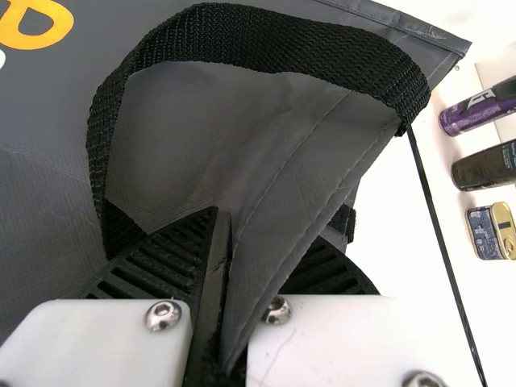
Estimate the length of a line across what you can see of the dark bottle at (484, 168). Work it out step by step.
Physical size ≈ 6.3 cm
Opposite edges: (482, 151), (488, 187)
Apparent size = √((488 - 482)² + (187 - 151)²) = 36 px
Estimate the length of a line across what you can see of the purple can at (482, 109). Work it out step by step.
Physical size ≈ 5.3 cm
Opposite edges: (475, 95), (488, 122)
Apparent size = √((488 - 475)² + (122 - 95)²) = 30 px
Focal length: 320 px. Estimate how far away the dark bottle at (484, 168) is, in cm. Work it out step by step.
Distance = focal length · physical size / apparent size = 320 · 6.3 / 36 = 56.0 cm
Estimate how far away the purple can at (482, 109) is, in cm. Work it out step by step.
Distance = focal length · physical size / apparent size = 320 · 5.3 / 30 = 56.5 cm
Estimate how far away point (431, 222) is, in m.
0.53
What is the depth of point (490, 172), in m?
0.53
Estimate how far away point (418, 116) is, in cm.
58.2
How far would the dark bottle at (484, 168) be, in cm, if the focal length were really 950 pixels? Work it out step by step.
Distance = focal length · physical size / apparent size = 950 · 6.3 / 36 = 166.2 cm
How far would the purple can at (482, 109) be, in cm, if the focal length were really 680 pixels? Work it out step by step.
Distance = focal length · physical size / apparent size = 680 · 5.3 / 30 = 120.1 cm
